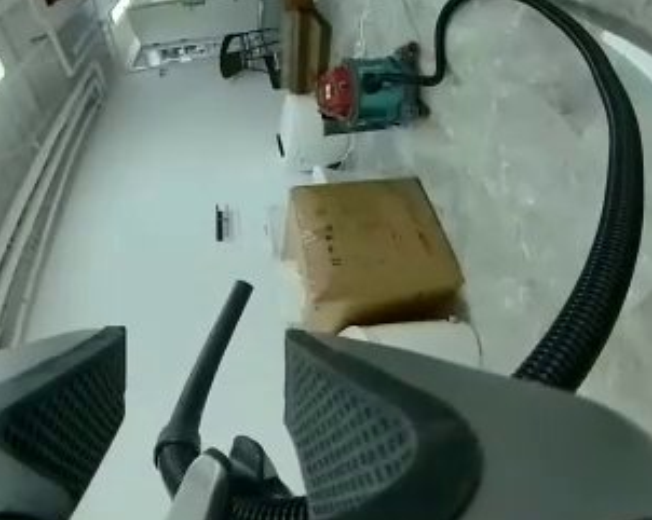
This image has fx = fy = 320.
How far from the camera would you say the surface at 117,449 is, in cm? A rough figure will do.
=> 157 centimeters
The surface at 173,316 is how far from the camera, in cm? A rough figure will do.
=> 200 centimeters
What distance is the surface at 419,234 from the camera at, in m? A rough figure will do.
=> 1.51 meters
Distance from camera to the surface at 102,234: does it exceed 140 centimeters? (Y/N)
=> Y
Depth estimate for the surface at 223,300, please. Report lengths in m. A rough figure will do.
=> 2.12 meters
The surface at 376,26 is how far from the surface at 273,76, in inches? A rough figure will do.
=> 84 inches
